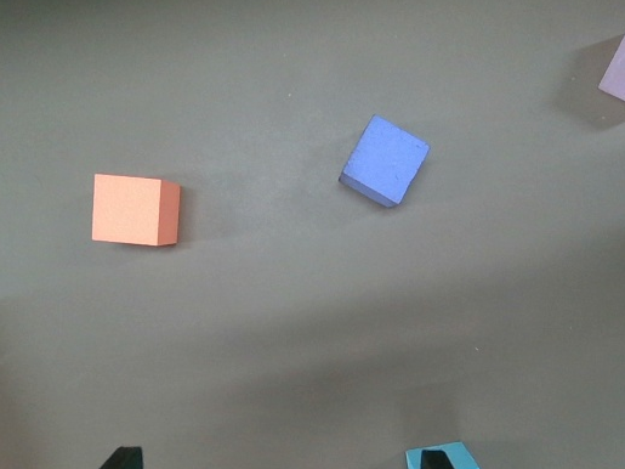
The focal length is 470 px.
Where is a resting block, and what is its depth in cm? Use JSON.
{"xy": [384, 164], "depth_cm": 41.6}
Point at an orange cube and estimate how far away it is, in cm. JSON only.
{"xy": [135, 209], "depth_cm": 41.8}
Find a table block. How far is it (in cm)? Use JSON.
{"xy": [459, 450], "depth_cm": 48.9}
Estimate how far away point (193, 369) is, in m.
0.50
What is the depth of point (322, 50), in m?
0.47
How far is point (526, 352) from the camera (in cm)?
49.6
